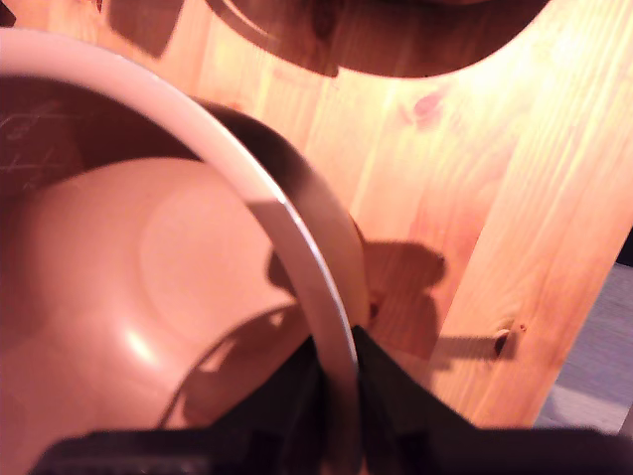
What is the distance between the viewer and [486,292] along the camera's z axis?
315 millimetres

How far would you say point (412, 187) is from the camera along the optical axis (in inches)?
12.27

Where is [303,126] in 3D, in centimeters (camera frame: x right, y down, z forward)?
(-0.9, -7.9, 32.1)

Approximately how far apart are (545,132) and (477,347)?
154 millimetres

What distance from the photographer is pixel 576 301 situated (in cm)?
30.1

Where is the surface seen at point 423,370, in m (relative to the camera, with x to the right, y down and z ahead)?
(0.081, 0.100, 0.340)

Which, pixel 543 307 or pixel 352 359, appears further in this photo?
pixel 543 307

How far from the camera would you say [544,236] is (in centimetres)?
29.7

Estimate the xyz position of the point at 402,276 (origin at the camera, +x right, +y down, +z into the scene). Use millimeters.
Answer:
(63, 29, 327)

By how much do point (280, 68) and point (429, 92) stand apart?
0.343 feet

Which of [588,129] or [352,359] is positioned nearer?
[352,359]

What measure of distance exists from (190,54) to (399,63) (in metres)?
0.15

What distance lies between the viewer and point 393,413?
0.08 m

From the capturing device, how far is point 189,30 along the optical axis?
12.88 inches

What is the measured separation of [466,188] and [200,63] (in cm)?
21.0

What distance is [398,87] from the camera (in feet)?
0.98

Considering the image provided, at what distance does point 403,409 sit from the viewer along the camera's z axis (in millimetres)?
84

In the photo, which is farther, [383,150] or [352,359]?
[383,150]

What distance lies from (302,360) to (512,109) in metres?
0.25

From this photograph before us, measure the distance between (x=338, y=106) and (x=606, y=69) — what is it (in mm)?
167

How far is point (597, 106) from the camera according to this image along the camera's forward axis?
0.28 metres
